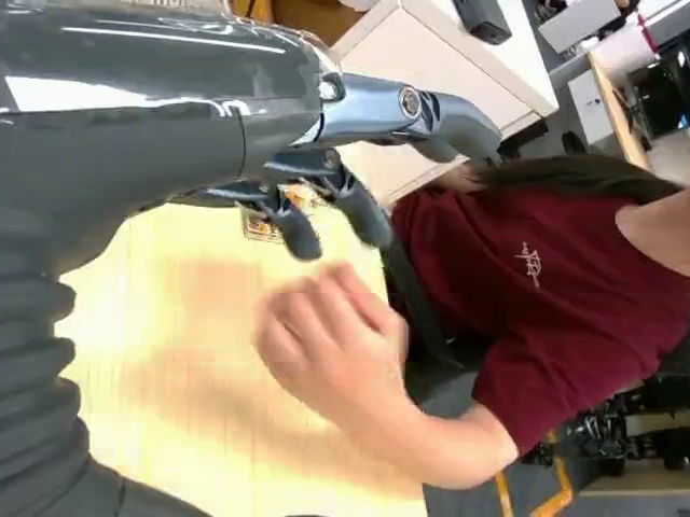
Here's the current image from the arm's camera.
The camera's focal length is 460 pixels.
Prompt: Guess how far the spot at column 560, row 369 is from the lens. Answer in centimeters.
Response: roughly 52.2cm

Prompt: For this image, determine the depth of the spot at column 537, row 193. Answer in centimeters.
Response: roughly 71.6cm

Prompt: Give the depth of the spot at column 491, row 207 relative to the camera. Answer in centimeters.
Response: roughly 73.7cm

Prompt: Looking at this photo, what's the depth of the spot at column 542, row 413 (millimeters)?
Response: roughly 501mm

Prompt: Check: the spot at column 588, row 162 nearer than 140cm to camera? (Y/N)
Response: Y

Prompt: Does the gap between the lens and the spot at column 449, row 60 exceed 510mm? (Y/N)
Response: N

